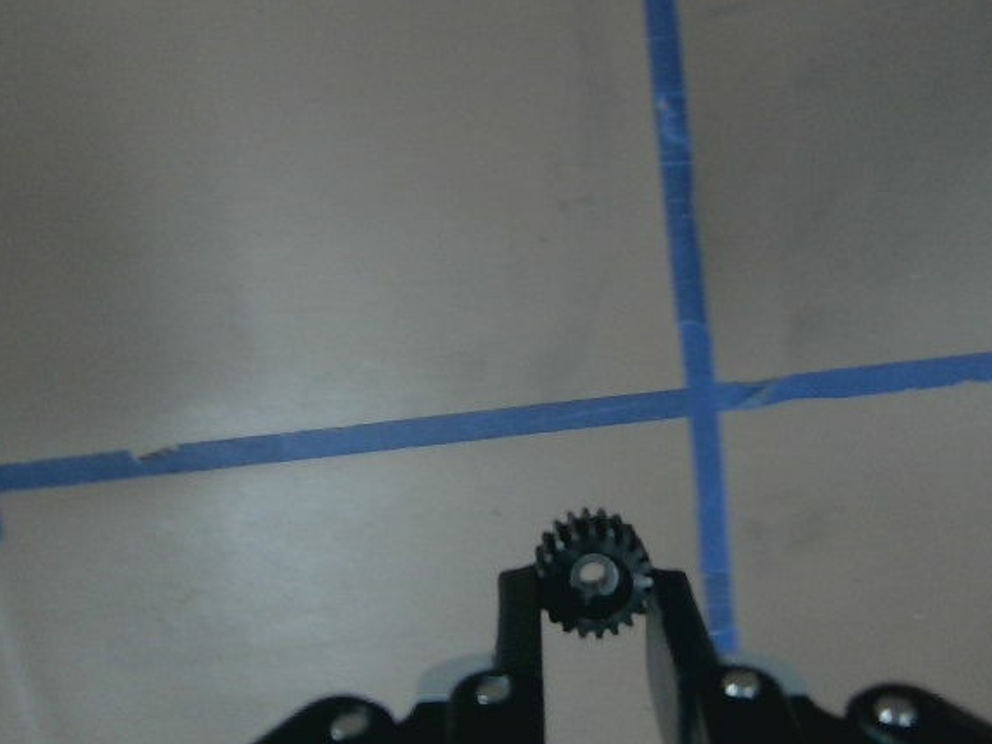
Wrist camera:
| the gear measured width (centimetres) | 2.1 |
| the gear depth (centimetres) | 15.1 |
